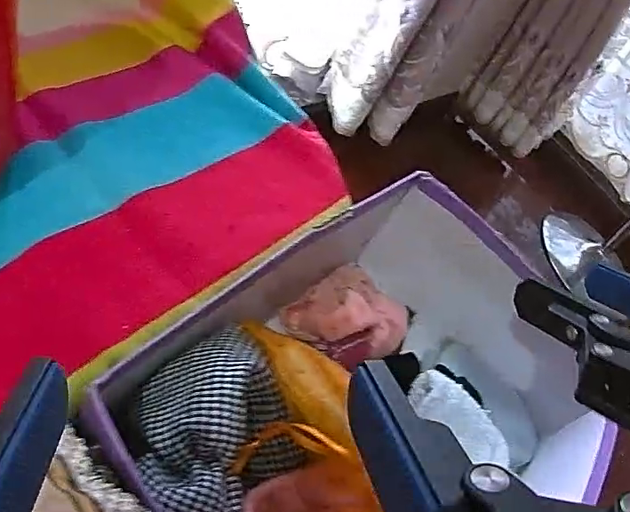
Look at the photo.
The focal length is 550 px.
The z-distance from the camera to the point at (78,231) is 27.0 centimetres.
The camera is separated from the point at (478,20) by 138.4 centimetres.
The image puts the point at (12,107) at a depth of 24.8 centimetres.
The range from the camera to the point at (489,169) is 180.0 centimetres.
The point at (171,103) lies at a distance from the point at (578,456) of about 38.4 centimetres.
The range from the camera to the point at (3,4) is 19.4 centimetres.
In the real scene, the point at (12,107) and the point at (78,231) are separated by 7.7 centimetres, point to point.
